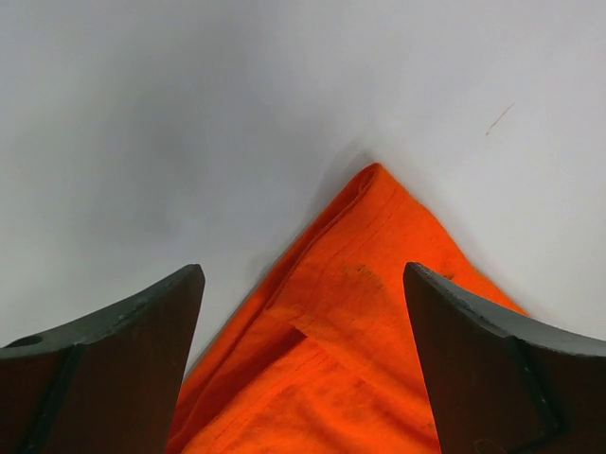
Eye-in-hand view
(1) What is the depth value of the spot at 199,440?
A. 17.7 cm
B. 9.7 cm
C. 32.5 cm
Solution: A
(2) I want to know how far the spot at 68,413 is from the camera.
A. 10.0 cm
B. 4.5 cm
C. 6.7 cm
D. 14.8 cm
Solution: C
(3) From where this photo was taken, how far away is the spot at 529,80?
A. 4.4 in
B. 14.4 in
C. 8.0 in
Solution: C
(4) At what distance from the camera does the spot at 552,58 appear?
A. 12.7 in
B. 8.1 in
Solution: B
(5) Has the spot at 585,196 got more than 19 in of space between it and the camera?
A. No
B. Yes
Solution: A
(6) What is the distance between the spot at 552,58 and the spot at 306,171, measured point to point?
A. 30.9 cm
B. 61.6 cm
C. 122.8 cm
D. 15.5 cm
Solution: D
